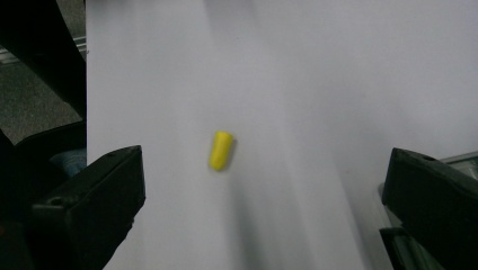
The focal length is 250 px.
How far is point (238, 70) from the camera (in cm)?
19.2
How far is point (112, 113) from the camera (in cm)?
18.6
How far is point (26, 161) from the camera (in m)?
0.233
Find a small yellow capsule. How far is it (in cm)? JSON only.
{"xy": [223, 137], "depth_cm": 16.1}
